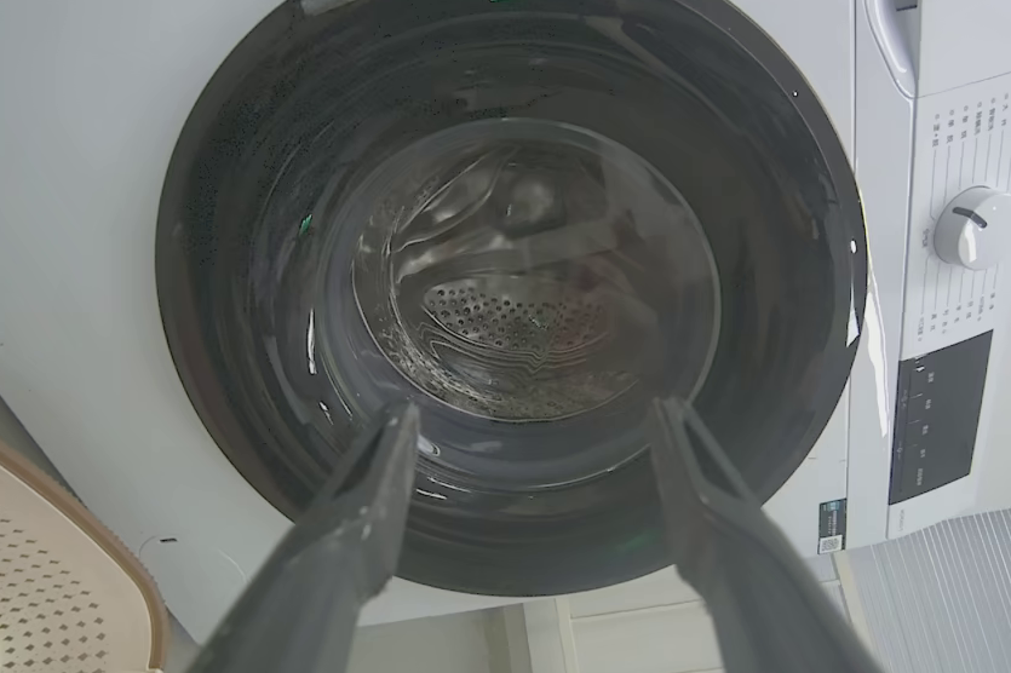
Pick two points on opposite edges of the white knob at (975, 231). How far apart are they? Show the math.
Physical span: about 5.7 cm
Opposite edges: (965, 267), (989, 188)
Apparent span = sqrt((989 - 965)^2 + (267 - 188)^2) = 83 px
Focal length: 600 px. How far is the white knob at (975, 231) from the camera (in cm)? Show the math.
Distance = focal length * physical span / apparent span = 600 * 5.7 / 83 = 41.2 cm
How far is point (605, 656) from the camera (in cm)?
190.7
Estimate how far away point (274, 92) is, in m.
0.35
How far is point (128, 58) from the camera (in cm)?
36.7
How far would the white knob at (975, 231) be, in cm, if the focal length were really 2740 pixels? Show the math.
Distance = focal length * physical span / apparent span = 2740 * 5.7 / 83 = 188.2 cm
